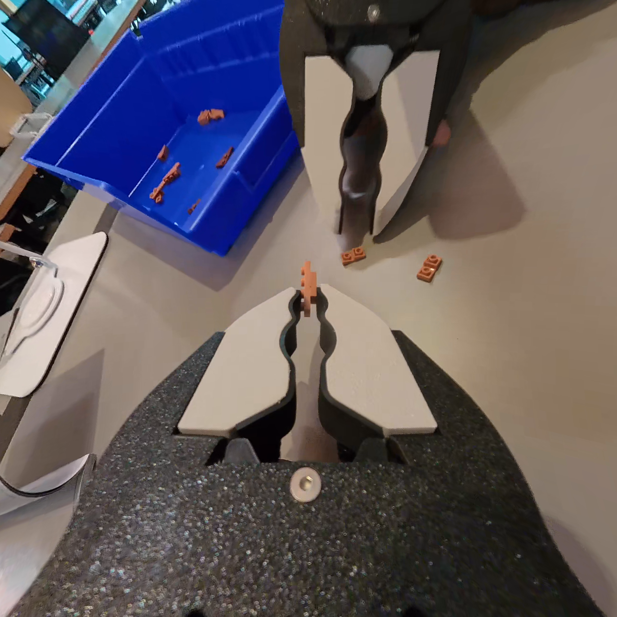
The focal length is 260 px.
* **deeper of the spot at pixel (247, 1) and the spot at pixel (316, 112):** The spot at pixel (247, 1).
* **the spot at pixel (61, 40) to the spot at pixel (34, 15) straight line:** 172mm.
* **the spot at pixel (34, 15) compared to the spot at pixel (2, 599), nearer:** The spot at pixel (2, 599).
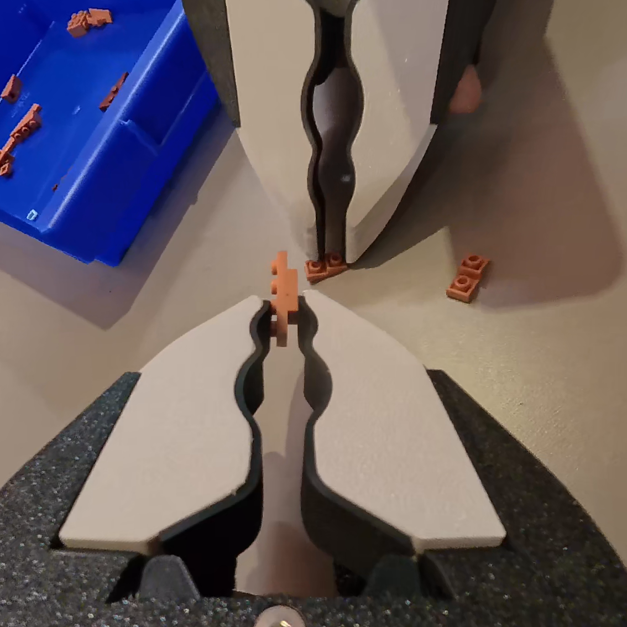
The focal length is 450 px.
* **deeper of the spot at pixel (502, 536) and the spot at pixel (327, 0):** The spot at pixel (327, 0).
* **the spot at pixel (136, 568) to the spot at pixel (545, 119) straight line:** 190mm.
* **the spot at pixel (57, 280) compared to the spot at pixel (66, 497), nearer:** The spot at pixel (66, 497).
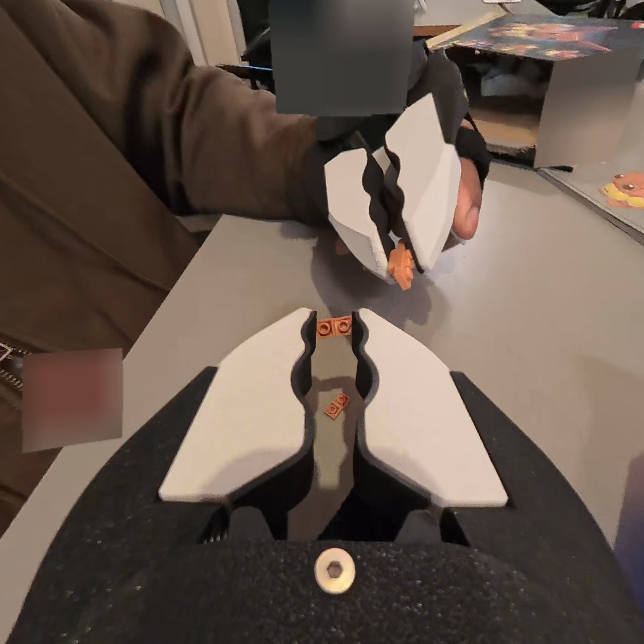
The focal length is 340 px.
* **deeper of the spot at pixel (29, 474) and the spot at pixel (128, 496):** The spot at pixel (29, 474).
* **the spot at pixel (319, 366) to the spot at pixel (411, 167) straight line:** 131mm.
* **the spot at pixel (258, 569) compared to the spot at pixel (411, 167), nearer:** The spot at pixel (258, 569).
